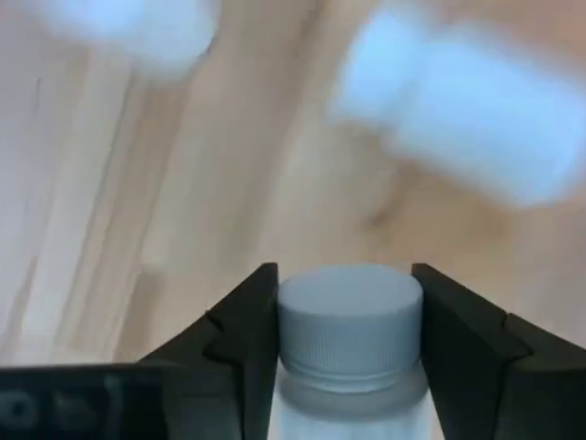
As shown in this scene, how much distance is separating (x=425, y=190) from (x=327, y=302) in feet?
0.245

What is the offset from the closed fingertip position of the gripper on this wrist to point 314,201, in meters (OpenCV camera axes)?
(-0.008, -0.026, 0.045)

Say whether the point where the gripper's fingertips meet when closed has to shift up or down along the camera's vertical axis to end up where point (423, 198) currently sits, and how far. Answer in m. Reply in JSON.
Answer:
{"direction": "up", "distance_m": 0.026}

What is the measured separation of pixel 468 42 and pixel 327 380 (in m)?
0.095

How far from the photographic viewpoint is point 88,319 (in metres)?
0.177

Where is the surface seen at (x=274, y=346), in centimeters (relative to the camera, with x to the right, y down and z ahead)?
(-0.4, 2.8, 9.0)

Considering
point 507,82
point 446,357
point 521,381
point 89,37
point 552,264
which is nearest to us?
point 521,381

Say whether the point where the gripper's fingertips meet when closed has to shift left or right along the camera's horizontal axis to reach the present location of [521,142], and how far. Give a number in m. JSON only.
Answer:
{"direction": "right", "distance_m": 0.045}

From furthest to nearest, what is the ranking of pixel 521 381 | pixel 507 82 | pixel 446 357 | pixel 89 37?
pixel 89 37 > pixel 507 82 > pixel 446 357 > pixel 521 381

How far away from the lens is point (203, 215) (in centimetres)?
16.2

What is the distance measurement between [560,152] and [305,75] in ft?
0.295

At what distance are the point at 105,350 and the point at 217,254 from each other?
0.068 metres

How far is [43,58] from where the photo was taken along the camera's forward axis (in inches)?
6.59

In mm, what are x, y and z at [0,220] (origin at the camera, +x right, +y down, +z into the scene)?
(-128, 0, 179)

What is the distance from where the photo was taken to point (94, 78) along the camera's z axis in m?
0.164

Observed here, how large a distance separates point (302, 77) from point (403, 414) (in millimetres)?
118

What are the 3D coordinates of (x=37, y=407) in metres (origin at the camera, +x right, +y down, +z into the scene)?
(-0.023, 0.017, 0.036)

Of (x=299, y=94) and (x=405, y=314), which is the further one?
(x=299, y=94)

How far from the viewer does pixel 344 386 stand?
8.8 cm

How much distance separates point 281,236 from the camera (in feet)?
0.517

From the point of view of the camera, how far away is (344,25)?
14.6 cm

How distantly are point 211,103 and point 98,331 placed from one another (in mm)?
110

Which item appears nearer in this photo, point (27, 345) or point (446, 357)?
point (446, 357)

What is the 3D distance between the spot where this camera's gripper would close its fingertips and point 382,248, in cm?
4.7

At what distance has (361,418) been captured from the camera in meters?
0.088

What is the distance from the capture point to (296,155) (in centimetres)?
15.3

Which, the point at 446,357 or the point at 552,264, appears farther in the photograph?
the point at 552,264
